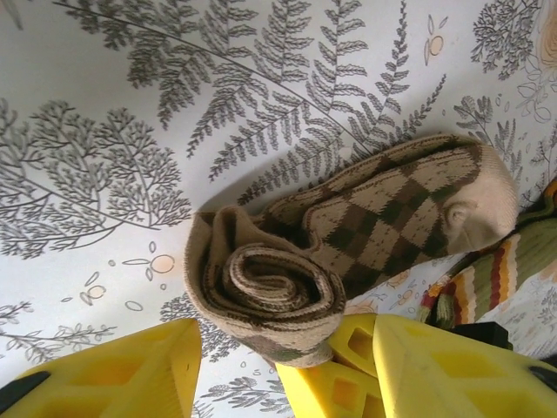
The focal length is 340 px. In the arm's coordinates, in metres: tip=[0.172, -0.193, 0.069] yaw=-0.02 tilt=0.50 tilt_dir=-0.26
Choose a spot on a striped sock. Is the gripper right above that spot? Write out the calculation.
Striped sock: pixel (487, 277)
Spot straight below the gripper: (259, 290)
Error right in the picture ~ 0.196 m
Error up in the picture ~ -0.105 m, ignoring height (the point only appears above the landing spot because of the viewpoint)
Picture right, in the arm's axes = (cos(yaw), sin(yaw)) = (cos(-0.02), sin(-0.02)) = (1.000, -0.020)
Picture up, in the arm's axes = (-sin(yaw), cos(yaw)) = (0.020, 1.000)
Move = error right * picture right + error up * picture up = 0.196 * (1.000, -0.020) + (-0.105) * (0.020, 1.000) = (0.194, -0.109) m
Goal = tip + move = (0.172, -0.193) + (0.194, -0.109) = (0.366, -0.302) m
Distance to move = sqrt(0.194**2 + (-0.109)**2) = 0.223 m
Lined up (within 0.02 m)? 0.223 >= 0.02, so no
